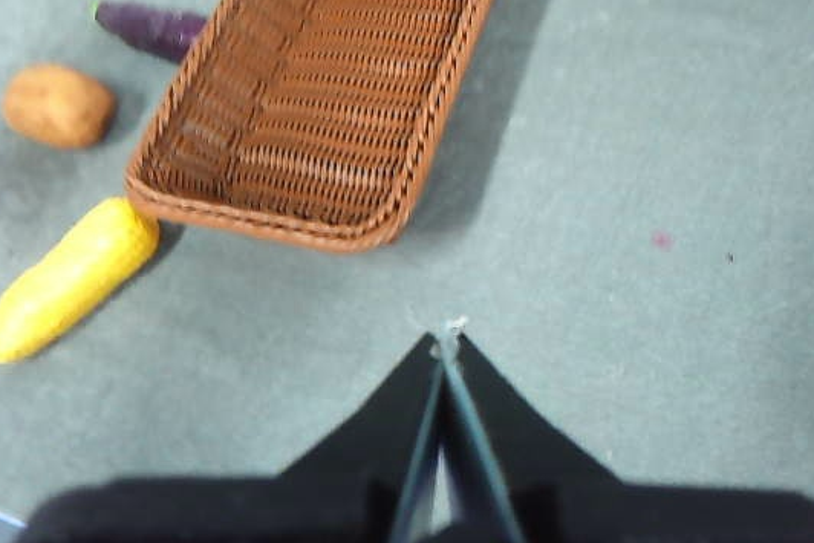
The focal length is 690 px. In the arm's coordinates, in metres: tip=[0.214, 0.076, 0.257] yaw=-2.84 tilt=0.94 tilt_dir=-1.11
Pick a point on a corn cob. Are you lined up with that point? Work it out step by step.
Corn cob: pixel (68, 279)
Where the gripper would land if lowered straight down: (555, 525)
Offset right in the image: about -0.290 m
Offset up in the image: about 0.142 m
Image right, in the arm's axes = (cos(yaw), sin(yaw)) = (cos(-2.84), sin(-2.84)) = (-0.955, -0.297)
Image up, in the arm's axes = (-sin(yaw), cos(yaw)) = (0.297, -0.955)
Move = offset right * image right + offset up * image up = -0.290 * (-0.955, -0.297) + 0.142 * (0.297, -0.955) = (0.319, -0.049) m
Target = tip + move = (0.214, 0.076) + (0.319, -0.049) = (0.533, 0.027) m
Length of the move = sqrt(0.319^2 + (-0.049)^2) = 0.323 m
Lined up (within 0.02 m)? 0.323 >= 0.02, so no
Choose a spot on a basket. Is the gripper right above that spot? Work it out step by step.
Basket: pixel (335, 55)
Where the gripper would land if lowered straight down: (555, 525)
Offset right in the image: about -0.137 m
Offset up in the image: about 0.320 m
Image right, in the arm's axes = (cos(yaw), sin(yaw)) = (cos(-2.84), sin(-2.84)) = (-0.955, -0.297)
Image up, in the arm's axes = (-sin(yaw), cos(yaw)) = (0.297, -0.955)
Move = offset right * image right + offset up * image up = -0.137 * (-0.955, -0.297) + 0.320 * (0.297, -0.955) = (0.226, -0.265) m
Target = tip + move = (0.214, 0.076) + (0.226, -0.265) = (0.440, -0.189) m
Length of the move = sqrt(0.226^2 + (-0.265)^2) = 0.348 m
Lined up (within 0.02 m)? 0.348 >= 0.02, so no
